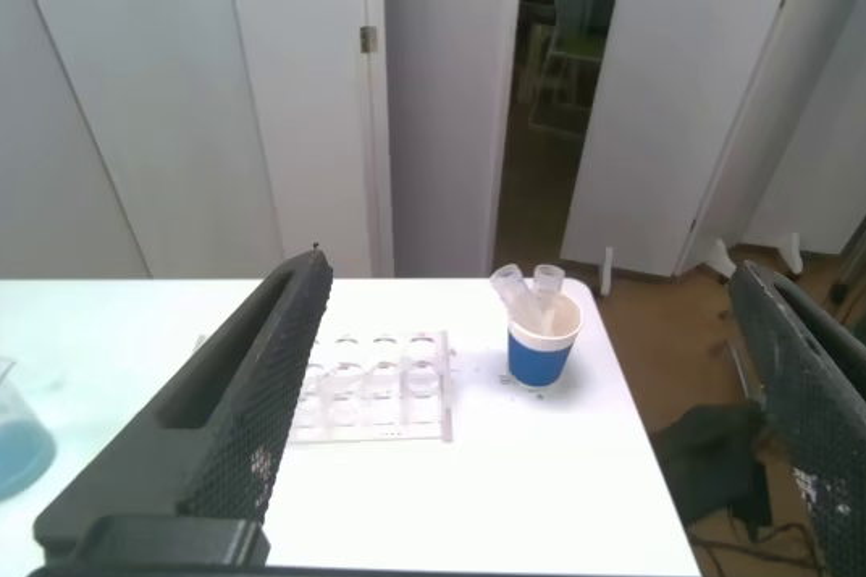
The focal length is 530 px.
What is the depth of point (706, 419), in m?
1.23
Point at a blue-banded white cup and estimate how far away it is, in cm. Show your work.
Location: (538, 349)
Edge pixels: (509, 324), (568, 349)
Size in pixels = √((568 − 509)² + (349 − 324)²) = 64 px
Actual size ≈ 6.5 cm
Depth = focal length × actual size / size in pixels = 530 × 6.5 / 64 = 53.8 cm
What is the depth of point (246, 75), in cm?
116.5
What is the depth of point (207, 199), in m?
1.37
